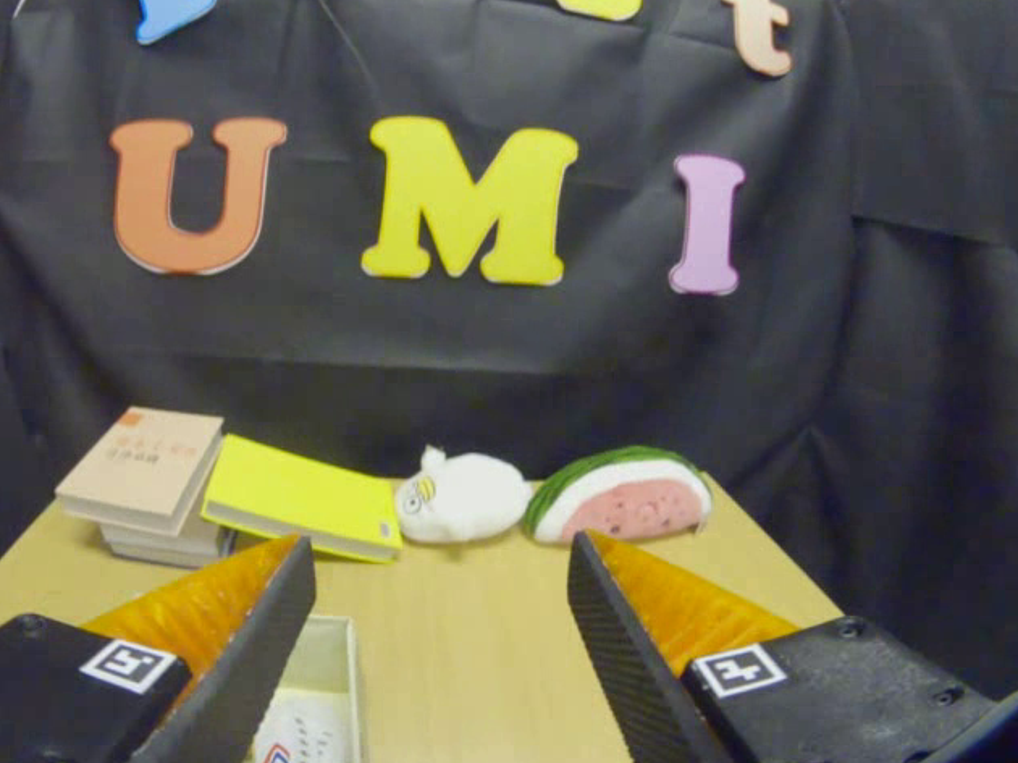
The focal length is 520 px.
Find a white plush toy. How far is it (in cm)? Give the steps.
Position in the image: (462, 497)
Edges: (394, 492), (528, 508)
Span in the image = √((528 - 394)² + (508 - 492)²) = 135 px
True span ≈ 19.2 cm
Distance = focal length · true span / span in the image = 520 · 19.2 / 135 = 74.0 cm
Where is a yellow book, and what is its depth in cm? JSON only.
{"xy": [299, 497], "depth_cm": 62.1}
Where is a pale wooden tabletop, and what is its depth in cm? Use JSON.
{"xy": [467, 707], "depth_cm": 38.8}
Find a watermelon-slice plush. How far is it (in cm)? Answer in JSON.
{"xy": [622, 497], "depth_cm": 68.2}
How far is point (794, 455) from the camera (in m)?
1.024
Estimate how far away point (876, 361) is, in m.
0.837
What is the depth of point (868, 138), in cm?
80.9
